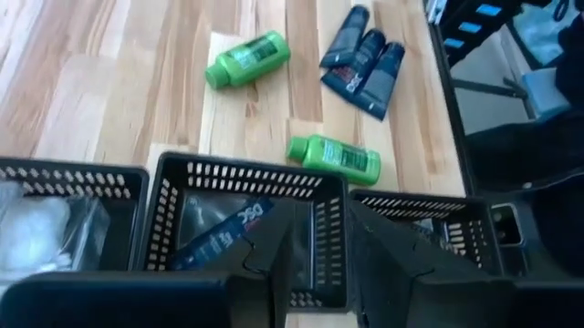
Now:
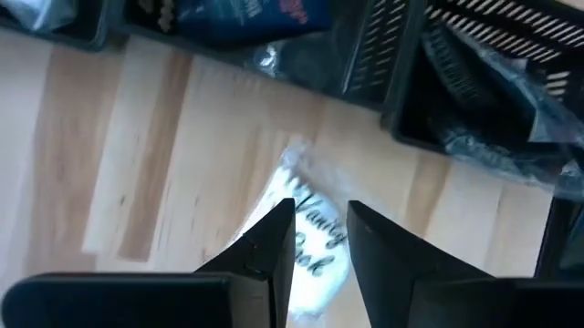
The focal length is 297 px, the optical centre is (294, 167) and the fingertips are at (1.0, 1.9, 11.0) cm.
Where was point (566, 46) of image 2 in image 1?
[451, 210]
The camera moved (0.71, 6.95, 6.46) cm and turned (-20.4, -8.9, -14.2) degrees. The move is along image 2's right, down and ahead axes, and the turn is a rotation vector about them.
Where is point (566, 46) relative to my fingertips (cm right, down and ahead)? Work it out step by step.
In image 1: (451, 210)
Lens distortion: small
Without the rotation = (451, 210) rotated by (20.4, 8.9, 14.2) degrees = (509, 150)
Parallax in y = 150 - 46 = 104 px
Pixels from centre = 150 - 167 = -17 px
Depth = (focal length * move down - pixels from centre * move ahead) / parallax = (297 * 6.95 - (-17) * 6.46) / 104 = (2064.15 - (-109.82)) / 104 = 2173.97 / 104 = 20.9 cm
Right of the camera ≈ 19.4 cm
Down from the camera ≈ -8.7 cm
Offset = (right, down, depth) - fingertips = (19.4, -8.7, 20.9) - (1.0, 1.9, 11.0) = (18.4, -10.6, 9.9) cm
If I closed now, would that point be between the fingertips? no
